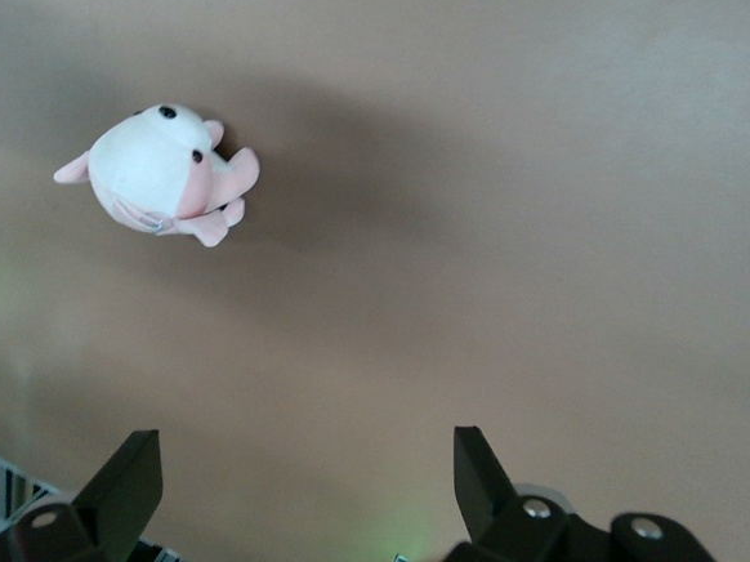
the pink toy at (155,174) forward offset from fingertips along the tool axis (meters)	0.253
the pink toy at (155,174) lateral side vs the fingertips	left
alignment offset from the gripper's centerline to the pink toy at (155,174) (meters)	0.137 to the left; 0.096 up
